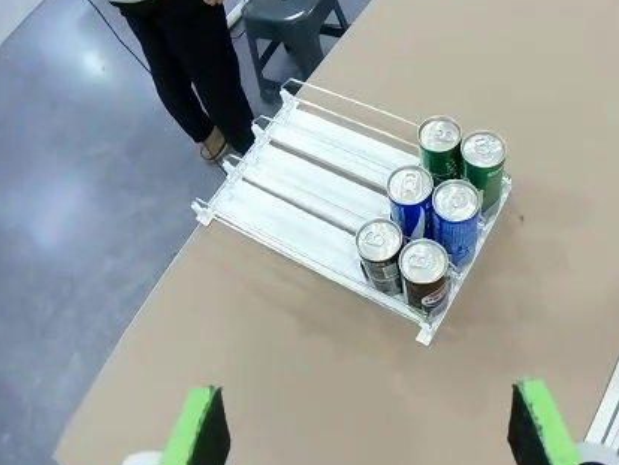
Could you check if the spot at pixel [214, 199] is closer to the camera than 320 millimeters? True or false? Answer: False
Which of the spot at pixel [410, 50] or the spot at pixel [178, 337] is the shorter distance from the camera? Answer: spot at pixel [178, 337]
Between the spot at pixel [213, 322] and the dispenser located at [290, 169], how far is it (mm)? Just the number. Answer: 247
Quick one: depth of the dispenser located at [290, 169] (mm)? Just the number. Answer: 786
How much is the distance from the spot at pixel [214, 199] to the spot at pixel [528, 210] (mm)? Just the number. Answer: 449
Which is more close to camera, the spot at pixel [528, 210] or the spot at pixel [374, 115]? Answer: spot at pixel [528, 210]
depth check: the spot at pixel [210, 94] vs the spot at pixel [213, 322], which is farther Answer: spot at pixel [210, 94]
